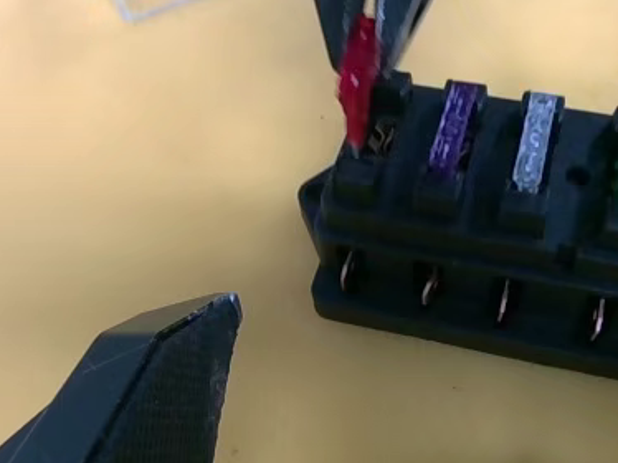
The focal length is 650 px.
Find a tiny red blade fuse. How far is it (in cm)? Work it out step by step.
Position in the image: (357, 78)
Edges: (346, 138), (368, 17)
Size in the image = √((368 - 346)² + (138 - 17)²) = 123 px
Physical size ≈ 2.1 cm
Distance from the camera = focal length · physical size / size in the image = 650 · 2.1 / 123 = 11.1 cm
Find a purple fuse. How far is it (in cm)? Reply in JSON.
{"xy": [463, 95], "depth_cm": 12.1}
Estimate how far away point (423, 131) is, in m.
0.127
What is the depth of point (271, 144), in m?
0.166
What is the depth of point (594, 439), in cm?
12.4
